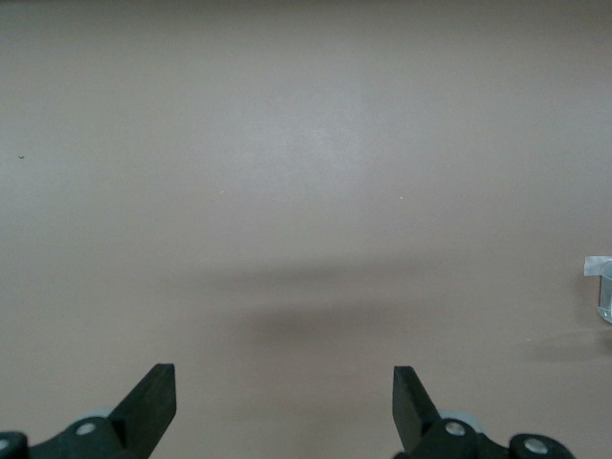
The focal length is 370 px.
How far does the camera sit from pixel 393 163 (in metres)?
0.564

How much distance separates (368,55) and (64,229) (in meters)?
0.540

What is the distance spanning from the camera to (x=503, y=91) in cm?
55.3

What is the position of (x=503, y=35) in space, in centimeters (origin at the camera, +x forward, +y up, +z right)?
(54.5, 29.4, 28.9)

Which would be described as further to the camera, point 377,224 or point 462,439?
point 377,224

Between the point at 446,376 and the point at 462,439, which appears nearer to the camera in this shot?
the point at 462,439

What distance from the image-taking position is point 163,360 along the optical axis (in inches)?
23.47

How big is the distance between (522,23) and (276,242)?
19.31 inches

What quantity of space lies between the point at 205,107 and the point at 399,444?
2.031 feet

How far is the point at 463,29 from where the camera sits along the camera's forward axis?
1.787 ft

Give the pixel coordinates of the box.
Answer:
(602,287)

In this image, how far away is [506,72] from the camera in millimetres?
550

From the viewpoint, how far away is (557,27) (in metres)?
0.544

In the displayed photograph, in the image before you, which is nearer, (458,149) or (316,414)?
(458,149)

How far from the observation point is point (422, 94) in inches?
21.81

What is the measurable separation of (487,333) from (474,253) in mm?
131

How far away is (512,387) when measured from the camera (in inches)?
23.47

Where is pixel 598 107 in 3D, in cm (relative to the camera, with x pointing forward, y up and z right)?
(55.4, 19.0, 43.6)
